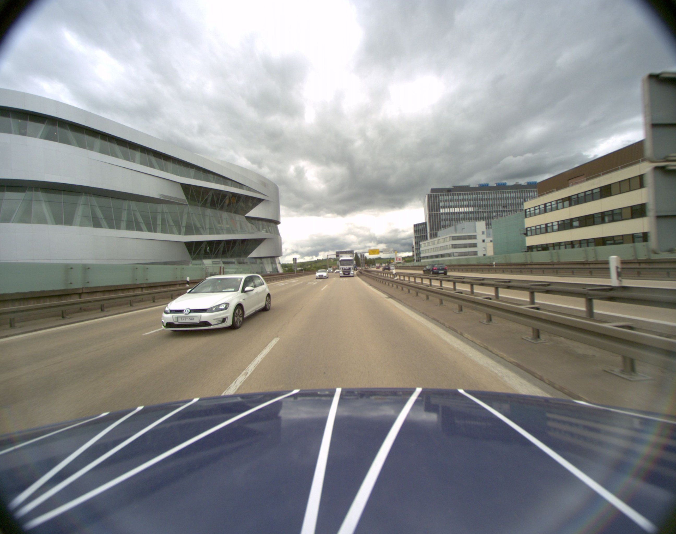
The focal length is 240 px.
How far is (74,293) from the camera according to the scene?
954 centimetres

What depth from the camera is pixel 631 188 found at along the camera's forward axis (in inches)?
1417

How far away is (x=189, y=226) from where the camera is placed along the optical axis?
192 ft

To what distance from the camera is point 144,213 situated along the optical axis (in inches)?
1998

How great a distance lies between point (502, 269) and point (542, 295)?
2456 cm

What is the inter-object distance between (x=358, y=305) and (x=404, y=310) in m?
2.11

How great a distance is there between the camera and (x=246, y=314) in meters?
6.88

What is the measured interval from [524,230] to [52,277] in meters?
83.9

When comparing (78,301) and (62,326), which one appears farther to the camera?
(78,301)

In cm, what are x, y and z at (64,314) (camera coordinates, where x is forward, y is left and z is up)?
(815, 945, -153)

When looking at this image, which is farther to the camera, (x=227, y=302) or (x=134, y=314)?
(x=134, y=314)

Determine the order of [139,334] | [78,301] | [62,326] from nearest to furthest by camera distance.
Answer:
[139,334] < [62,326] < [78,301]

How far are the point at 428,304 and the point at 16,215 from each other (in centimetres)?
6250

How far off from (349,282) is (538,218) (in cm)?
5058

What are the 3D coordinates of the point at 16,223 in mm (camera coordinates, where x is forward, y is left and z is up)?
(37332, 50752, 7191)

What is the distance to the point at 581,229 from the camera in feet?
141

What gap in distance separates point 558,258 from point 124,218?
224ft

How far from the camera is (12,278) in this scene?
7.83 m

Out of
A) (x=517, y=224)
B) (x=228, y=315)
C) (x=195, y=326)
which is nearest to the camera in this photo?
(x=195, y=326)

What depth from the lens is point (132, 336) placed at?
6.47m

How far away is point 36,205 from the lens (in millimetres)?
39173

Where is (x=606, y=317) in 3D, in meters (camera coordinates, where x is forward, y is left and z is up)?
(5.65, -6.36, -1.15)

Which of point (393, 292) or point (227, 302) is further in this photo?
point (393, 292)
